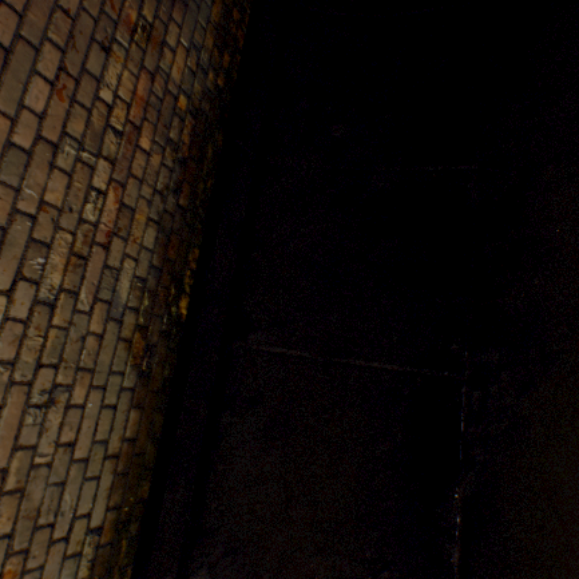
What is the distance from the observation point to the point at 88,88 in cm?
181

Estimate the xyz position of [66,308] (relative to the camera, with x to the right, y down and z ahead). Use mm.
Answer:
(-949, 70, 1801)

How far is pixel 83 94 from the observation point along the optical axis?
1.79 meters

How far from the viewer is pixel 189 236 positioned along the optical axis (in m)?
2.48

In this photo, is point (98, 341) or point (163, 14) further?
point (163, 14)

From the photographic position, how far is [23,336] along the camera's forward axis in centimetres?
165

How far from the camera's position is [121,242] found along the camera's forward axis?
80.1 inches

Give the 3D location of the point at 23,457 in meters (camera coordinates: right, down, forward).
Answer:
(-1.04, 0.65, 1.69)

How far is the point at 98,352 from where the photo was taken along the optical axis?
1.97 meters

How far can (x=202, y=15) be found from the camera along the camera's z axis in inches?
96.6

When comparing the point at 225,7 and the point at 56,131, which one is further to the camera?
the point at 225,7

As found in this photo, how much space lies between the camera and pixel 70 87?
1732 millimetres

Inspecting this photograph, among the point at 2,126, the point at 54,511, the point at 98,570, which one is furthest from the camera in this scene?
the point at 98,570

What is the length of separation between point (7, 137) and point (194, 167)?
1.08 metres

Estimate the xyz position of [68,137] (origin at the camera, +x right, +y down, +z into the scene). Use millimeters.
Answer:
(-932, -648, 1746)

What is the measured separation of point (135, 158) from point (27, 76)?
582mm

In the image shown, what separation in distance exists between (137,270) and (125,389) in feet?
1.93

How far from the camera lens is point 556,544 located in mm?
2132

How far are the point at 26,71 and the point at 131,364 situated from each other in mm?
1353

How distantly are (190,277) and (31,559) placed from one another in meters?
1.45

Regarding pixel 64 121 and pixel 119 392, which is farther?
pixel 119 392

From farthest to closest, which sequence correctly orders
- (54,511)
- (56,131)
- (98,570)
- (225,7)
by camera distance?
1. (225,7)
2. (98,570)
3. (54,511)
4. (56,131)

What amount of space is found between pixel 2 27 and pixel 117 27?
576mm
